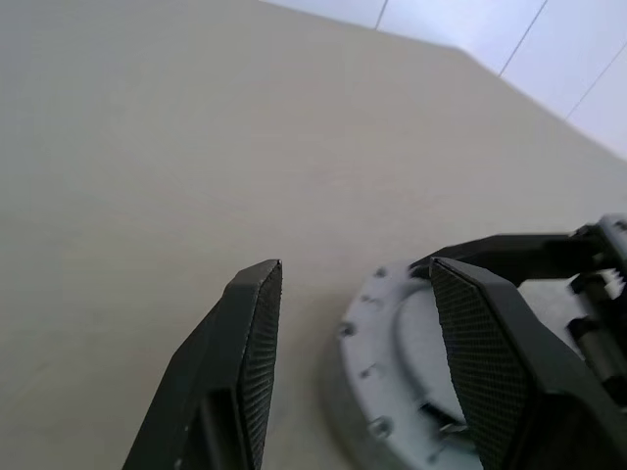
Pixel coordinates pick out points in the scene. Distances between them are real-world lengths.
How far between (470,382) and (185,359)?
0.183ft

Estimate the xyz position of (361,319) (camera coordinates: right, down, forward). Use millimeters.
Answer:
(17, 31, 148)

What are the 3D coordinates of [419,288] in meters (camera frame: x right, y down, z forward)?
(0.044, 0.021, 0.163)

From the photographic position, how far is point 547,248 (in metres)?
0.15

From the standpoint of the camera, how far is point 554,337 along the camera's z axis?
65 millimetres

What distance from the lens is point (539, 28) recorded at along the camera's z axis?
74.8 cm

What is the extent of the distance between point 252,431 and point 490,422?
4.3cm

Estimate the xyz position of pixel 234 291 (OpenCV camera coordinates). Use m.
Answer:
(-0.016, 0.010, 0.076)

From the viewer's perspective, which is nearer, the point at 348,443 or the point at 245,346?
the point at 245,346

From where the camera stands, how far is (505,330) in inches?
2.58

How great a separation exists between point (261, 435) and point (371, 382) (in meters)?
0.07

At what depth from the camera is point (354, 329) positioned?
0.475ft

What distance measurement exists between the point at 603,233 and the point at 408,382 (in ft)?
0.31

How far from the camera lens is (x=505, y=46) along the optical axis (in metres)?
0.75

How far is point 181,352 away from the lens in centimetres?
6.6

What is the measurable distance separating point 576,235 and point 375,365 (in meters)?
0.10

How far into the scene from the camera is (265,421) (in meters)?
0.08

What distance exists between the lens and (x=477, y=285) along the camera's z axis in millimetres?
77

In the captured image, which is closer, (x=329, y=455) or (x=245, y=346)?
(x=245, y=346)

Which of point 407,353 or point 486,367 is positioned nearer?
point 486,367
